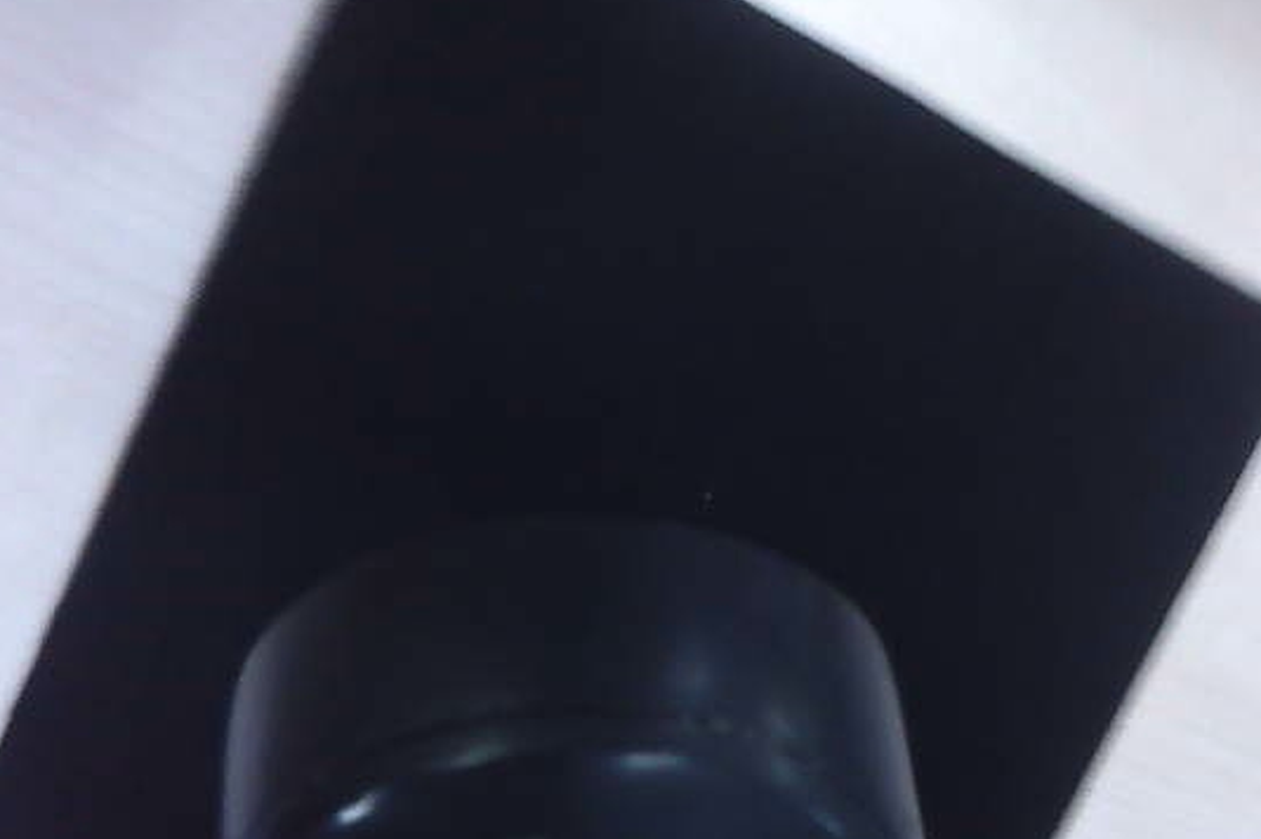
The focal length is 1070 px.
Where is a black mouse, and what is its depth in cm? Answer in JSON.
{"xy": [566, 818], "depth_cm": 7.7}
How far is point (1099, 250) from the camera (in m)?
0.19
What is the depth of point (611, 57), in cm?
17.3
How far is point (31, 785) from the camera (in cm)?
17.5
